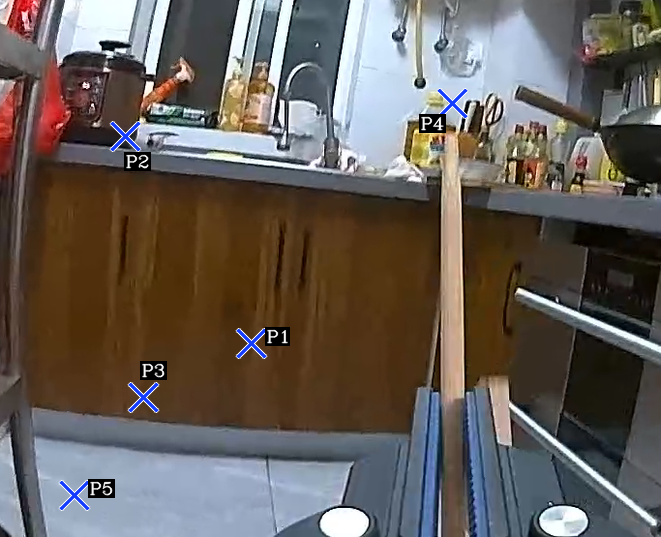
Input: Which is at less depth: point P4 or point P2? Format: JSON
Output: {"result": "point P2"}
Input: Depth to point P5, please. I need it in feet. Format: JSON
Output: {"result_ft": 4.1}
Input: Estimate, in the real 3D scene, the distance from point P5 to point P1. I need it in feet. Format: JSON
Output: {"result_ft": 2.0}
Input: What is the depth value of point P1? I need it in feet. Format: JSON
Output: {"result_ft": 5.0}
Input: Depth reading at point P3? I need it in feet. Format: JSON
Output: {"result_ft": 4.9}
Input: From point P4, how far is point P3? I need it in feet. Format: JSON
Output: {"result_ft": 4.4}
